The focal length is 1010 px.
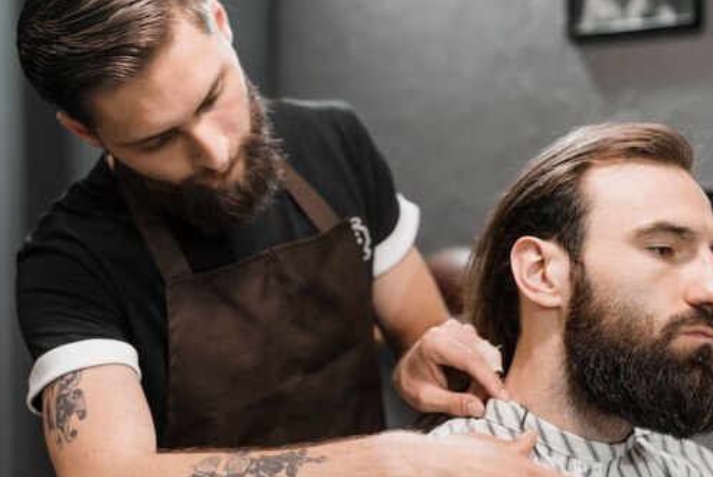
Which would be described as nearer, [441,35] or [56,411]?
[56,411]

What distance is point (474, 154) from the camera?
313 centimetres

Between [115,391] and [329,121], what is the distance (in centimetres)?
75

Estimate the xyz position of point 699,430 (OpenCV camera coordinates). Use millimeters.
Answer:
(510, 285, 1493)

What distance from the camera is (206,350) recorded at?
5.73 ft

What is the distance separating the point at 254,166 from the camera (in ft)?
5.60

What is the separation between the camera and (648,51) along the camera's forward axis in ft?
8.60

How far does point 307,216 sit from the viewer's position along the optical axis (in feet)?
6.28

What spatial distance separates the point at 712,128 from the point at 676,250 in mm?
1095

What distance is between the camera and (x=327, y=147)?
6.52ft

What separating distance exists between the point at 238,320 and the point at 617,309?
0.66 metres

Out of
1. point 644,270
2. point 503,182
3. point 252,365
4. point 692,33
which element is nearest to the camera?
point 644,270

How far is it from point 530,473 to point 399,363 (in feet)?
1.91

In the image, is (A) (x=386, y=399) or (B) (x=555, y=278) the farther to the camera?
(A) (x=386, y=399)

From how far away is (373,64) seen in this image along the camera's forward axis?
11.3 ft

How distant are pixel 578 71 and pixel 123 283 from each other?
5.22 ft

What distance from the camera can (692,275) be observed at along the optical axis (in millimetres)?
1487

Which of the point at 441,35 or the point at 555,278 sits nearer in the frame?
the point at 555,278

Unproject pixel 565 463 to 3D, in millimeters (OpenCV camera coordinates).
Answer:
(328, 353, 1577)

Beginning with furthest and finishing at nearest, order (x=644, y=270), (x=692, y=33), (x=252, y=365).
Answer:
(x=692, y=33) > (x=252, y=365) > (x=644, y=270)

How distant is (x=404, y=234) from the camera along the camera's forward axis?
6.74 feet

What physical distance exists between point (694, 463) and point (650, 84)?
1.18m

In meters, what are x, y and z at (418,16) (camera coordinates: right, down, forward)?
(0.20, -0.72, 3.28)
